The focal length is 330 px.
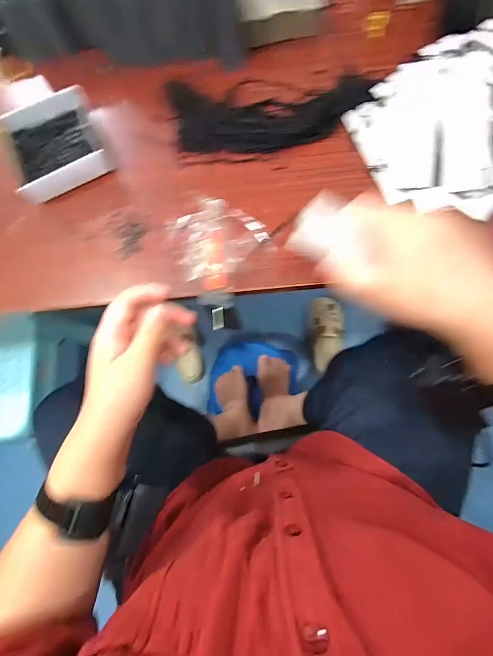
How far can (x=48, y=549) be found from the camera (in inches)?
10.37

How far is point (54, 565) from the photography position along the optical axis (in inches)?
10.32

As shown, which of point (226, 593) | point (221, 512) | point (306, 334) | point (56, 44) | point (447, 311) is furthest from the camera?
point (306, 334)

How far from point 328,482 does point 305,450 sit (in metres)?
0.084

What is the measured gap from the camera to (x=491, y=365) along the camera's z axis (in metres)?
0.223

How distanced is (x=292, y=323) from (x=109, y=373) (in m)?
0.854

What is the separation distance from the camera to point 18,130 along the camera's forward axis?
1.270ft

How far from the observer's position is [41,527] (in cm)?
26.8

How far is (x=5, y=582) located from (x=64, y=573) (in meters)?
0.047

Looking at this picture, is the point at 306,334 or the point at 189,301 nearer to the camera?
the point at 189,301

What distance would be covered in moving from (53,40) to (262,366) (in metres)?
0.685

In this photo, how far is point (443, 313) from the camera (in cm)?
23.2

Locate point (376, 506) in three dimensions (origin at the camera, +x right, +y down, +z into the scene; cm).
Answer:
(11.9, 16.4, 30.0)

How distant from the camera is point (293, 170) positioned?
14.92 inches

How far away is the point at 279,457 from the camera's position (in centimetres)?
42.7

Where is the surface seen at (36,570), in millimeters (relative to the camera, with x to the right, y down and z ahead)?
(-166, 192, 258)

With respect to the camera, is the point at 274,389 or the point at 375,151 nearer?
the point at 375,151

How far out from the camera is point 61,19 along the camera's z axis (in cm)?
39.8

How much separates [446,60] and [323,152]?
0.450ft

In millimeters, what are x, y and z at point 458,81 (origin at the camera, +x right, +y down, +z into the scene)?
(207, -242, 320)

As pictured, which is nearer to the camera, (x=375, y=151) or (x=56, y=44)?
(x=375, y=151)

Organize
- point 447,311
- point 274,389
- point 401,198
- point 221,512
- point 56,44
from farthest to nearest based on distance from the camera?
1. point 274,389
2. point 56,44
3. point 401,198
4. point 221,512
5. point 447,311

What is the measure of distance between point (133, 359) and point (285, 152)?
292mm
